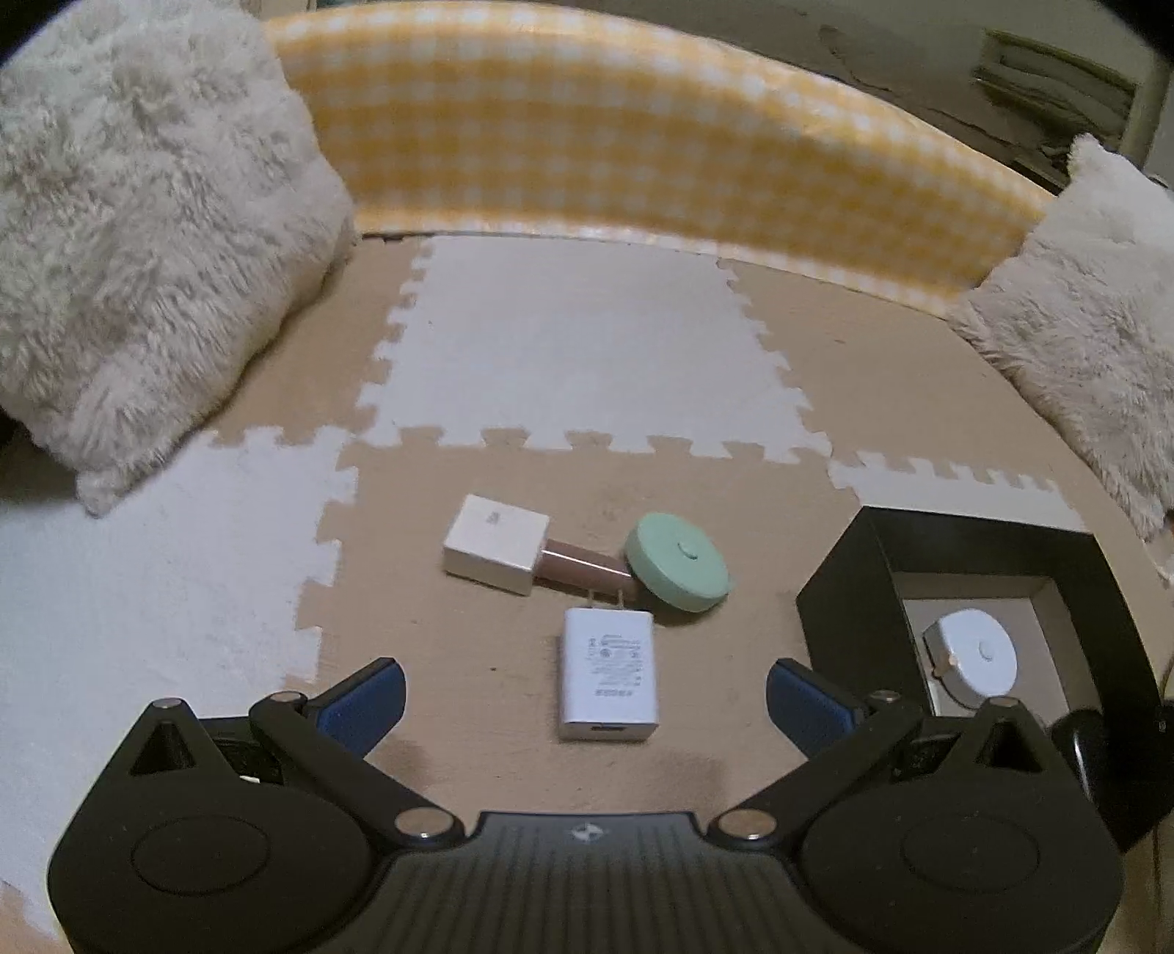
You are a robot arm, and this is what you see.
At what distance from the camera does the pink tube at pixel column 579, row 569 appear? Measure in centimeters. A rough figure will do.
It's roughly 23 cm from the lens.
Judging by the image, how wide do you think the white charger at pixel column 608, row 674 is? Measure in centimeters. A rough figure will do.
roughly 4 cm
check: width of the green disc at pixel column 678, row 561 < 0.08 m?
Yes.
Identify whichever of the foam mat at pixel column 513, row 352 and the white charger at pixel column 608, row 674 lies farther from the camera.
The foam mat, by depth.
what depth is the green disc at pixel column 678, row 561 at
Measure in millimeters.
Around 230 mm.
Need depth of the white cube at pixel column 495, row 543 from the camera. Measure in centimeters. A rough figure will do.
Roughly 23 cm from the viewpoint.
